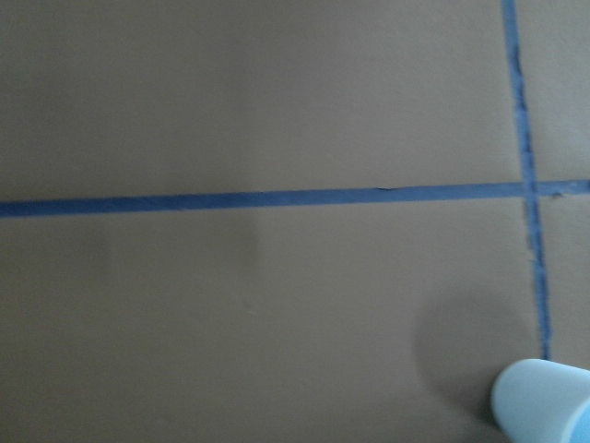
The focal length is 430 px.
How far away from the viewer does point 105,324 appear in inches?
10.17

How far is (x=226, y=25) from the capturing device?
269 mm

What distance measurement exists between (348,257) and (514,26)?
0.636 feet

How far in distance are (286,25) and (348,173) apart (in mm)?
101

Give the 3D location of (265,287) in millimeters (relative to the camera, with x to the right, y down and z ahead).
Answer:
(-19, 39, 267)

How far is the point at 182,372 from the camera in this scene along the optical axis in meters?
0.261

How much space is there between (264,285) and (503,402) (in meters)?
0.167

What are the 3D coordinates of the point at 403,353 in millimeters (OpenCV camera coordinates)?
(69, 82, 274)

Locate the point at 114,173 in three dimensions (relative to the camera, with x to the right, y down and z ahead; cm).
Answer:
(-11.0, -3.1, 26.2)

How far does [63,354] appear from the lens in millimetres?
256

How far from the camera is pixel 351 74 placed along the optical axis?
0.275 m

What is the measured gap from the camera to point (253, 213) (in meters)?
0.267

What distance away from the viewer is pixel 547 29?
0.287 meters

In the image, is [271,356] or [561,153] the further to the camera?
[561,153]

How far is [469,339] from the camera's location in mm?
278

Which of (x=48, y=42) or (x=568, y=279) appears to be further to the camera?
(x=568, y=279)

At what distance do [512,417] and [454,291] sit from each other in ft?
0.266

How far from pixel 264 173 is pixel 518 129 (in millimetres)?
172

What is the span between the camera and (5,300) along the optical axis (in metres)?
0.254

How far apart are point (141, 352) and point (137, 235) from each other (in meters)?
0.070
